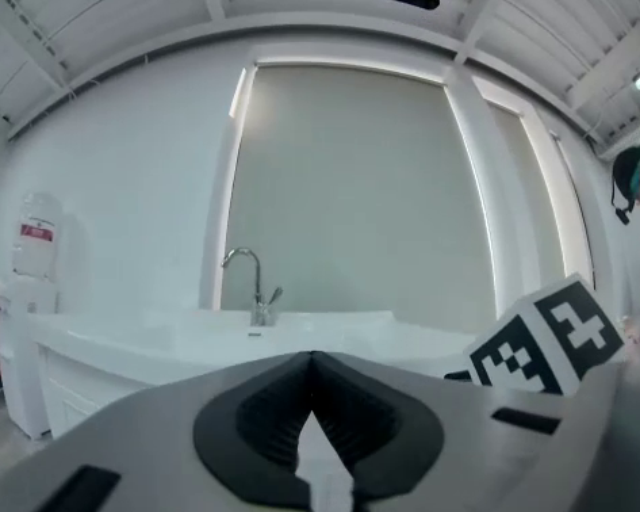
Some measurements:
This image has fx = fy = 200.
> Quick one: depth of the spot at (x=444, y=198)?
roughly 44 inches
> Locate a faucet and estimate the distance from the camera (inches).
(x=260, y=313), 28 inches
> Say the depth of the spot at (x=383, y=157).
roughly 44 inches
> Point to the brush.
The camera can't see the brush from here.
